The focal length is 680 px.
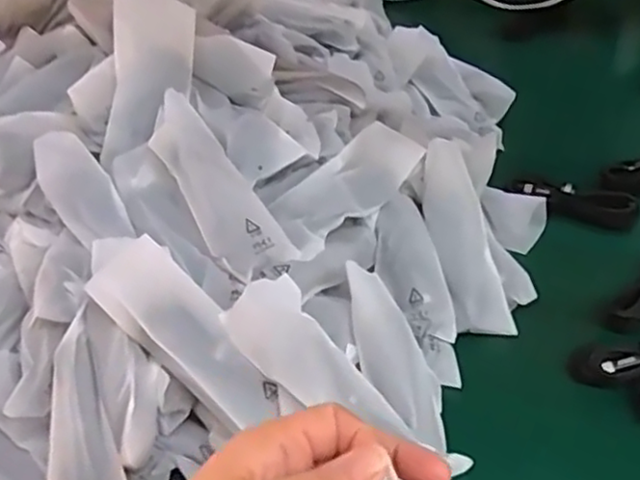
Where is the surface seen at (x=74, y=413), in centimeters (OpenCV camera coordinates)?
(-14.8, 10.5, 40.9)

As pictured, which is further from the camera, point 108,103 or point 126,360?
point 108,103

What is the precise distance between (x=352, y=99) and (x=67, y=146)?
0.754 ft

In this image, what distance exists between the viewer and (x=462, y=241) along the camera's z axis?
526 millimetres

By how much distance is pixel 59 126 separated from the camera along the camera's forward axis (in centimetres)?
47.5

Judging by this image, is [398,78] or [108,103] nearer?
[108,103]

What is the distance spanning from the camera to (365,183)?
1.682ft

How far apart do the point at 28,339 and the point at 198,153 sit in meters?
0.166

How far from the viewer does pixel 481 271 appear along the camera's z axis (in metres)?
0.518

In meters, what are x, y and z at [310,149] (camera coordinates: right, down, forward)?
(-0.007, -0.066, 0.499)

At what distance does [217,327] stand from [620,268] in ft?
1.169

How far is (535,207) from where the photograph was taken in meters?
0.568

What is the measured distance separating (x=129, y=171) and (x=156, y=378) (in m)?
0.152

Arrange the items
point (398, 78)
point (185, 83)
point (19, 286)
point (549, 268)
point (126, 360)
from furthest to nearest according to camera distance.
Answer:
1. point (398, 78)
2. point (549, 268)
3. point (185, 83)
4. point (19, 286)
5. point (126, 360)

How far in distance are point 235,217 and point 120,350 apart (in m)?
0.112

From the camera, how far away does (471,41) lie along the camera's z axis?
34.48 inches

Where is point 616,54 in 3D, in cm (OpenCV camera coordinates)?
(44.1, -27.6, 100.6)

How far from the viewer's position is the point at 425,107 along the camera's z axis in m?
0.665

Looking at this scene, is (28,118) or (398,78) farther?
(398,78)

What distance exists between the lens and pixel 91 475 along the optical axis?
40.2cm

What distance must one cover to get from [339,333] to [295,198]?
0.105 metres

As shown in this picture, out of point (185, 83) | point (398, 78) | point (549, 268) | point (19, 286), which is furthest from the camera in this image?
point (398, 78)

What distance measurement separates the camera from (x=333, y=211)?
19.41 inches
